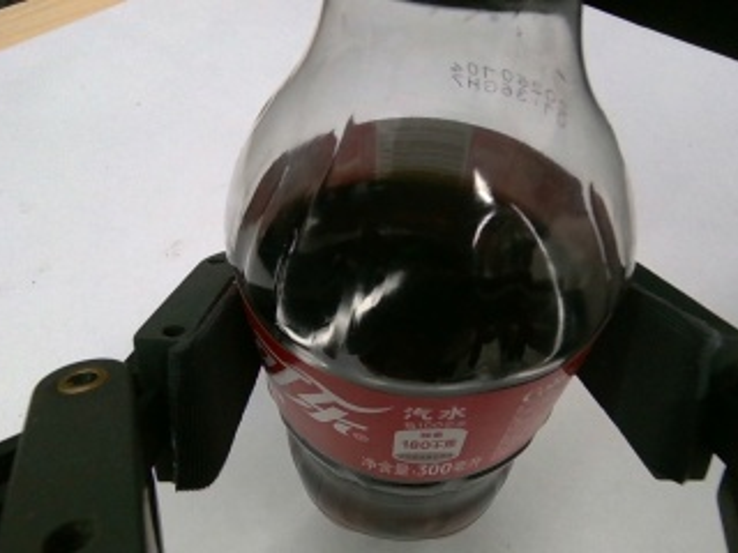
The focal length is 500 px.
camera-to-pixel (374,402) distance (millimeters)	67
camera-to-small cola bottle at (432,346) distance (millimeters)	64
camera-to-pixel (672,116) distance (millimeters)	325
